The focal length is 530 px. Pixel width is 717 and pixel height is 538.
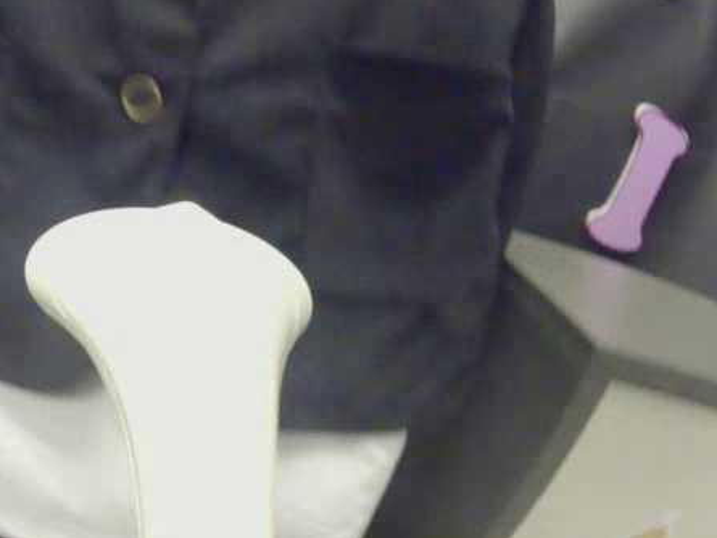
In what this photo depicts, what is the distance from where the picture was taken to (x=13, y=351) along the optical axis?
0.849 ft

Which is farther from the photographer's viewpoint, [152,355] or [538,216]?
[538,216]

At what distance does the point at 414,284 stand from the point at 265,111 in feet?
0.419

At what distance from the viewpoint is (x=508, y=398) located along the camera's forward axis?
284mm

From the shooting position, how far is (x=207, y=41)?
0.250 m

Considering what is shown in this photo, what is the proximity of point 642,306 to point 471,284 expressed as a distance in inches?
5.65

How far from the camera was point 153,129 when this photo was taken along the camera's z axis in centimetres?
25.1

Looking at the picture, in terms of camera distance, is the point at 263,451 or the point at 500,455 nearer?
the point at 263,451

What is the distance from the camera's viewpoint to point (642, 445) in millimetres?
235

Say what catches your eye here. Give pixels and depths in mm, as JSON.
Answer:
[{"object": "brown button", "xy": [140, 97], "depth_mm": 250}]

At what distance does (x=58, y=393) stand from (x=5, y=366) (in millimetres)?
39

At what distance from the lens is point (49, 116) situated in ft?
0.815

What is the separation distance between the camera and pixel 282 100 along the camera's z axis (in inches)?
10.26

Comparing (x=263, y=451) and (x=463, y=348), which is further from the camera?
(x=463, y=348)

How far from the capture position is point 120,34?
0.243 metres

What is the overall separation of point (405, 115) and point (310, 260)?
4.01 inches

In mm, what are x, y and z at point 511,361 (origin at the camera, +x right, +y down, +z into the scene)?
(89, 55, 289)

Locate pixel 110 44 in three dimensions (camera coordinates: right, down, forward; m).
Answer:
(-0.120, -0.150, 0.244)
